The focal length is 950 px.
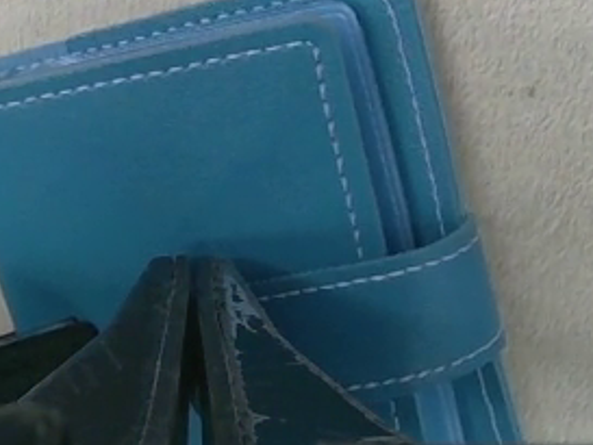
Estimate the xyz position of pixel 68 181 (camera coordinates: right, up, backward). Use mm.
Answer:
(-38, 7, -153)

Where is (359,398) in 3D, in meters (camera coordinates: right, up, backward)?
(0.009, -0.027, -0.154)

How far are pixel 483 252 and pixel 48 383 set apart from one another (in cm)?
8.7

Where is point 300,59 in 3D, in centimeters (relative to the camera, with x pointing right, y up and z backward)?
(0.0, 2.4, -14.0)

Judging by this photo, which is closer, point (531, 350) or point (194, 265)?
point (194, 265)

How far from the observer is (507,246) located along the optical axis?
15.8cm

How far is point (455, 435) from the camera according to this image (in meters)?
0.159

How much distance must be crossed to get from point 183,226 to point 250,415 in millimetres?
73

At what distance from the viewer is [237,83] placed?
0.469 feet

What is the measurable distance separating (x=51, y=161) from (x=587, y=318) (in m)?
0.091

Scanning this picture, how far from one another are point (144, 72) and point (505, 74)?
0.056 meters

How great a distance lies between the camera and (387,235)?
0.494 ft

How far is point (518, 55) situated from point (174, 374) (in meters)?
0.078

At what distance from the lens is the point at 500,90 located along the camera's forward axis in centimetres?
14.8

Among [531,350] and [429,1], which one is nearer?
[429,1]

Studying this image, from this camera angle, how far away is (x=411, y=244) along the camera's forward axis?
0.498ft

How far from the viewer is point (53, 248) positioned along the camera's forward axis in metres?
0.159

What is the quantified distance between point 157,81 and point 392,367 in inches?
2.26

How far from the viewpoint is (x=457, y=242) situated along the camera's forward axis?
0.146m

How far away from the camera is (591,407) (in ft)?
0.547
